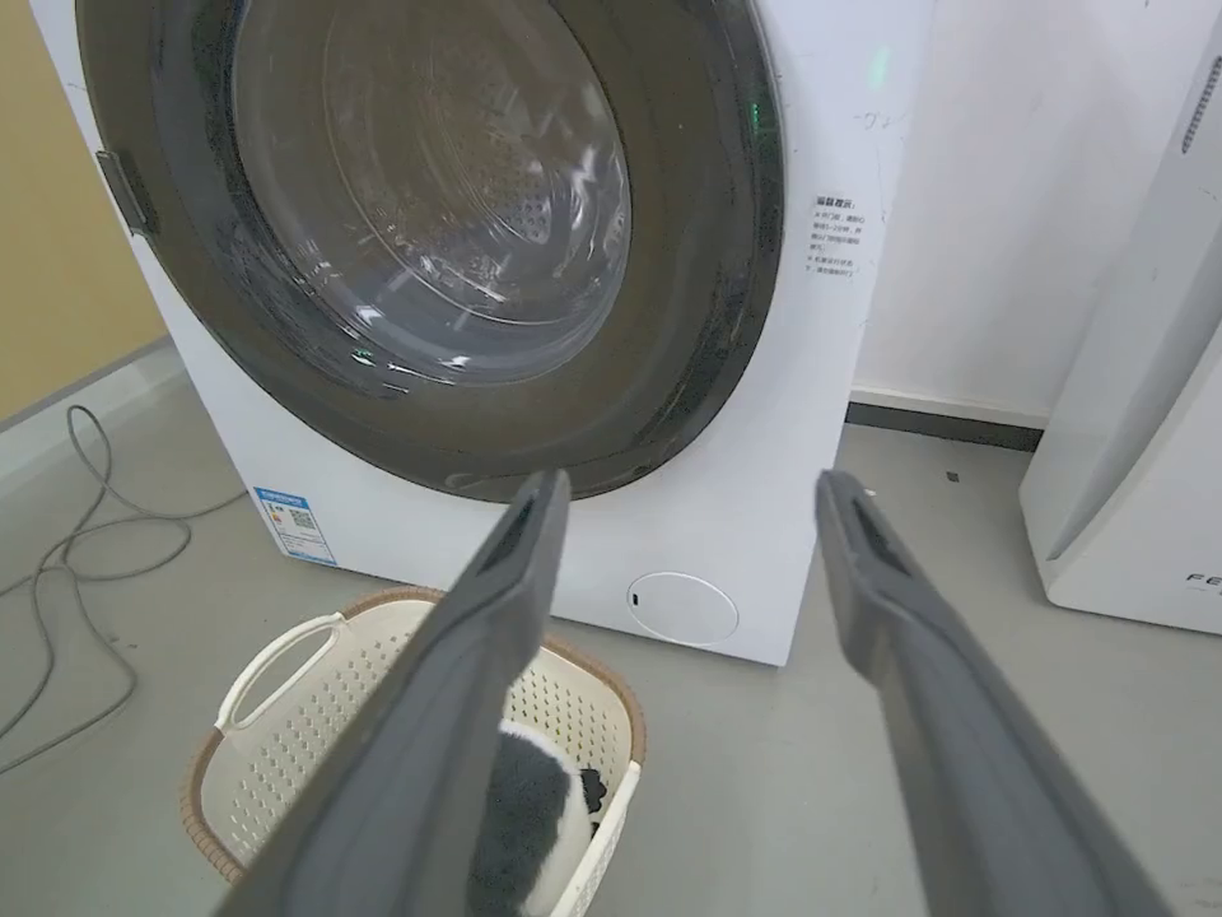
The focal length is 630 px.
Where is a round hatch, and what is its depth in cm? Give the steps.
Pixel: (682, 608)
Edge pixels: (628, 594), (737, 623)
Size in the image = √((737 − 628)² + (623 − 594)²) = 113 px
Actual size ≈ 11.3 cm
Distance from the camera = focal length × actual size / size in the image = 630 × 11.3 / 113 = 63.0 cm
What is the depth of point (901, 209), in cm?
82.5
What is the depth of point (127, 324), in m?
1.020
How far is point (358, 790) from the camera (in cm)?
5.8
